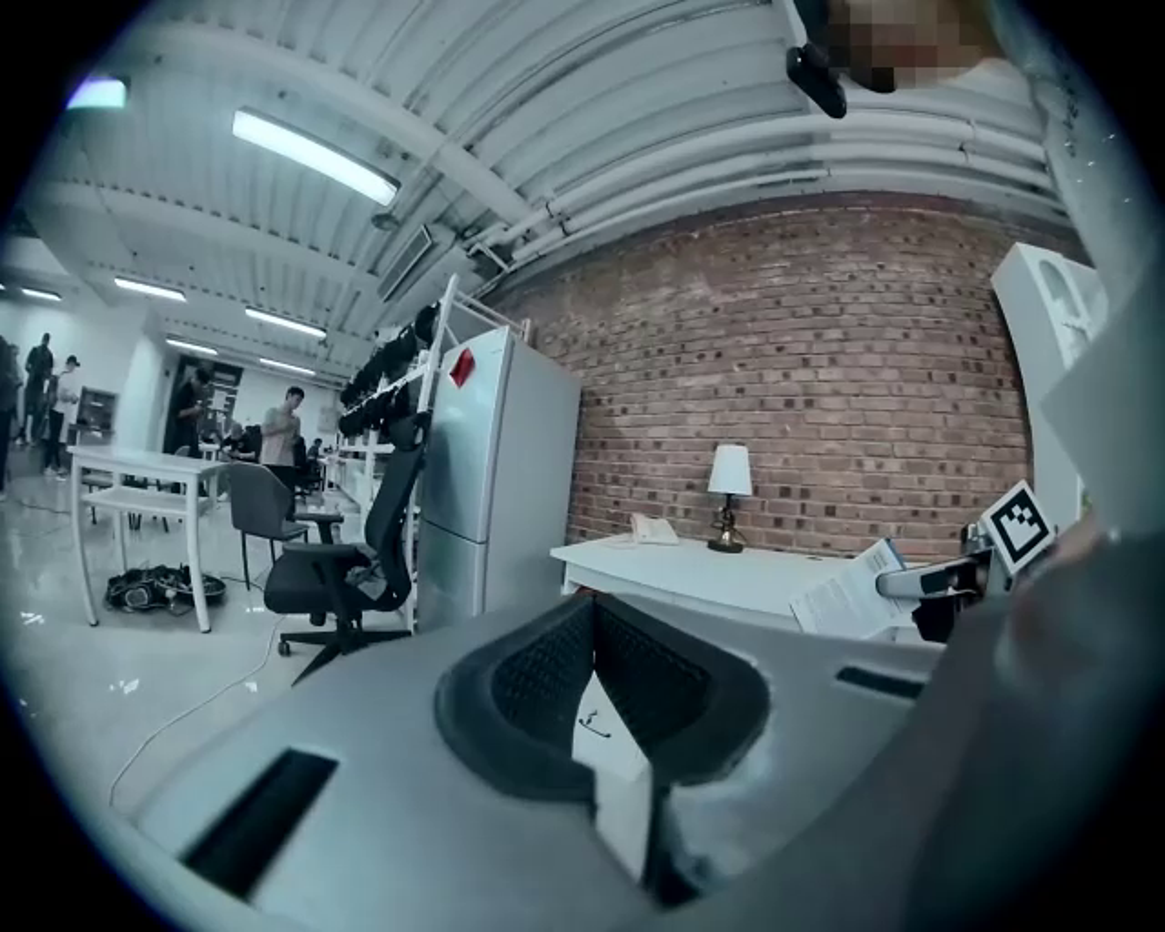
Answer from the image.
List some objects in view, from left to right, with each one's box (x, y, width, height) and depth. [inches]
- white metal rack: [335, 275, 195, 355], 75.8 in
- white refrigerator: [417, 328, 164, 302], 39.1 in
- white table: [550, 535, 298, 95], 21.9 in
- open book: [632, 513, 47, 33], 37.6 in
- white table lamp: [708, 444, 44, 109], 35.4 in

